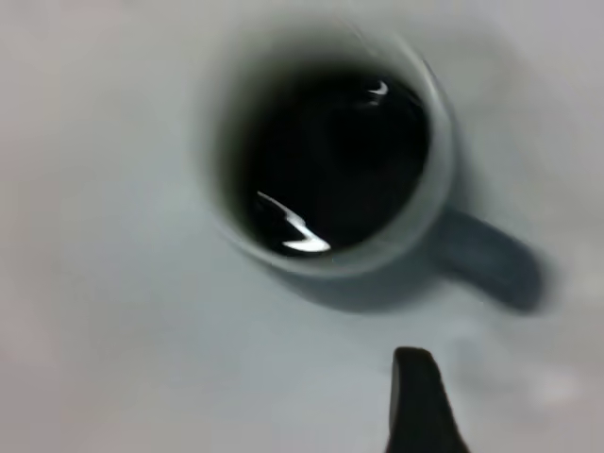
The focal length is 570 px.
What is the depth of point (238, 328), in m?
0.282
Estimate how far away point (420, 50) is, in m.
0.280
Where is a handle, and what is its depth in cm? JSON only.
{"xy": [470, 249], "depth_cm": 25.4}
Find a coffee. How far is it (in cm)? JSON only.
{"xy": [336, 142], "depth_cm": 28.5}
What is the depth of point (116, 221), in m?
0.311
